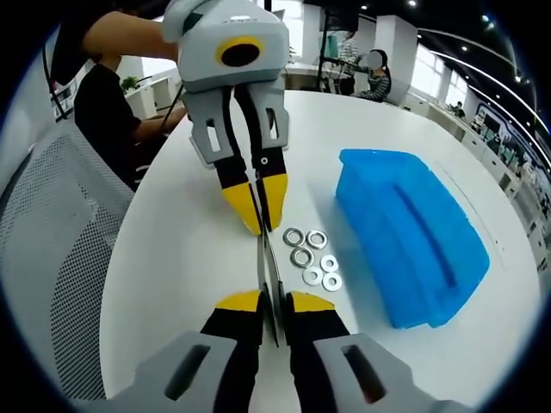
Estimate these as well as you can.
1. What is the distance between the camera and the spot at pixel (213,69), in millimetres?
85 mm.
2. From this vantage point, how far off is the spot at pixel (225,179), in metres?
0.130 m.
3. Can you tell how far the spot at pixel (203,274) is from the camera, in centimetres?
13.0 cm.
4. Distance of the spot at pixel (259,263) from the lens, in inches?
5.5 in.
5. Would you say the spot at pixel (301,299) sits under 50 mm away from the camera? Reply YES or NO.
NO.
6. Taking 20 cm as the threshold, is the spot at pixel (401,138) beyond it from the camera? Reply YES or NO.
YES.
